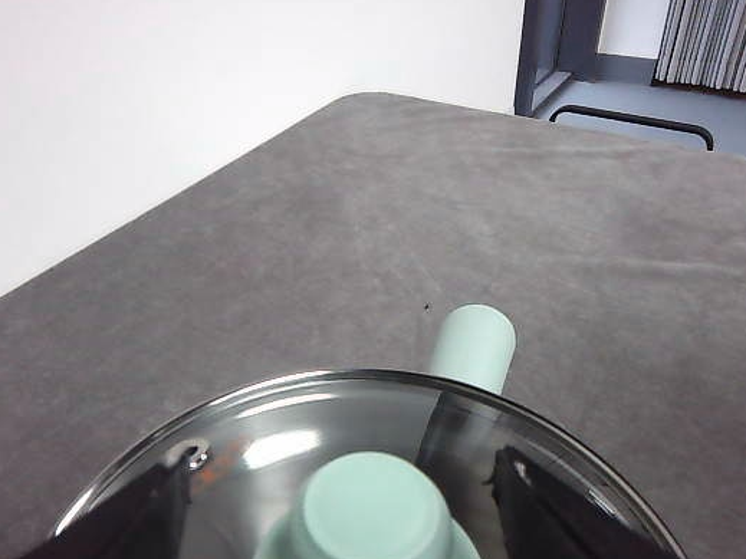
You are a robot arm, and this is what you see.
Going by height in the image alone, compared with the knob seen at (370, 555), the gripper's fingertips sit higher.
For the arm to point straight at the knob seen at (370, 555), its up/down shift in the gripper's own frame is 1.0 centimetres down.
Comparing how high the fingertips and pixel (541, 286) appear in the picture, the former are lower.
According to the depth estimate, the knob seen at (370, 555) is 11.5 centimetres from the camera.
